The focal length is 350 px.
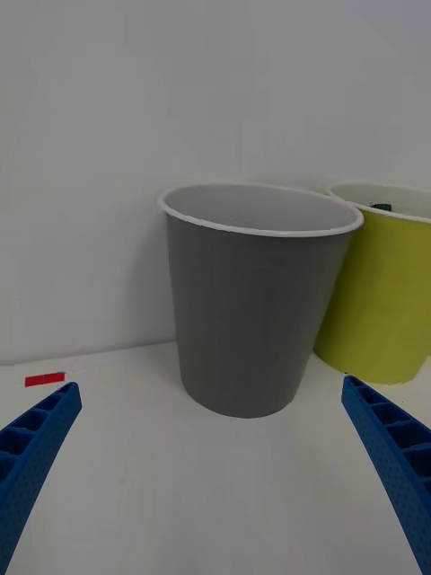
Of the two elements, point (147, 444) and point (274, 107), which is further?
point (274, 107)

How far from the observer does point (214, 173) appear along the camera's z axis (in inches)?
17.17

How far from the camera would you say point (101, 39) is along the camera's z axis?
1.124ft

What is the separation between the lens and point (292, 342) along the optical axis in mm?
355

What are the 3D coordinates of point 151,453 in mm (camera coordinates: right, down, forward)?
(-61, 159, 341)

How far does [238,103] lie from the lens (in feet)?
1.362

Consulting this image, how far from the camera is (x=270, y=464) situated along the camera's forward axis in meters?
0.338

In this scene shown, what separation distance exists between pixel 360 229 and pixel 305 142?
0.153 meters

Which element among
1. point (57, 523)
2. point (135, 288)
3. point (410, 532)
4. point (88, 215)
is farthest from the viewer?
point (135, 288)

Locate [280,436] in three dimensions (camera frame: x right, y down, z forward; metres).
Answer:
(0.070, 0.154, 0.369)

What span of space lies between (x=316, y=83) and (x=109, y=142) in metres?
0.269

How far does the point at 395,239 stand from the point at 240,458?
0.278 metres

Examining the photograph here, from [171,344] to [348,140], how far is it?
0.377 meters

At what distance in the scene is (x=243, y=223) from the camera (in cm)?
46.7

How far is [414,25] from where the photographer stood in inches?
17.76

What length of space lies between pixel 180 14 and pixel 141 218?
0.213 metres

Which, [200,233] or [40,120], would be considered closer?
[200,233]

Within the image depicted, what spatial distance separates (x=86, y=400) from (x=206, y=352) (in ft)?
0.496

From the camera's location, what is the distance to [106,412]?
382 millimetres

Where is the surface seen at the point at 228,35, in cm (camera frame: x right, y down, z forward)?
(1.5, -27.6, 38.1)

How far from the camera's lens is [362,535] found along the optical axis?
0.288m

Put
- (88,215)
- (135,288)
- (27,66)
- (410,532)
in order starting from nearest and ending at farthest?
(410,532) → (27,66) → (88,215) → (135,288)

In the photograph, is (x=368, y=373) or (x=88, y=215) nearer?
(x=88, y=215)
